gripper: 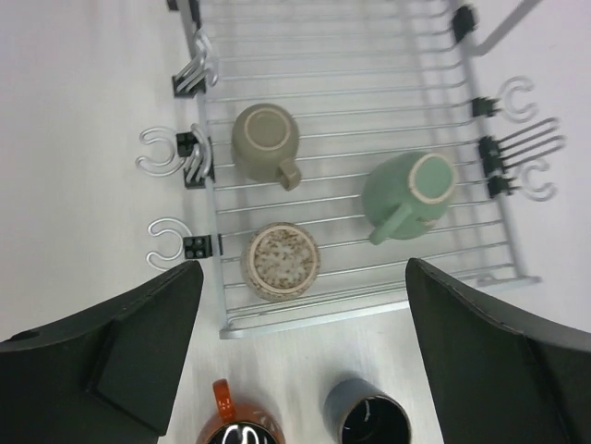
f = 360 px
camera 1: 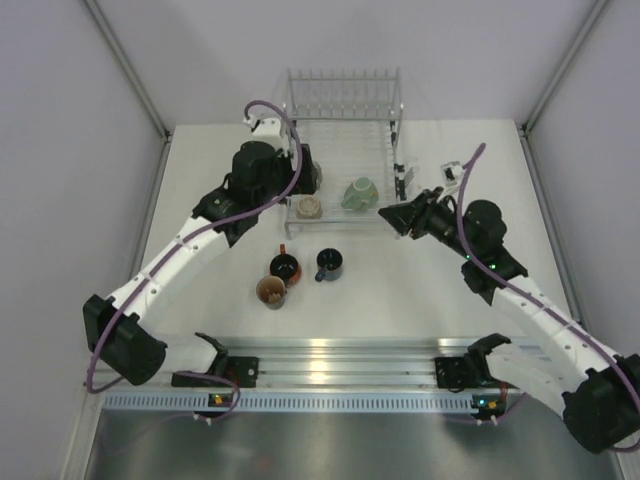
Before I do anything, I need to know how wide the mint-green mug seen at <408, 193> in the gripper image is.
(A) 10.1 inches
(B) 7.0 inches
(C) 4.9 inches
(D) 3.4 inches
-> D
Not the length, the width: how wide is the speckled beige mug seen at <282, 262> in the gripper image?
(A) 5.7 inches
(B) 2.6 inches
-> B
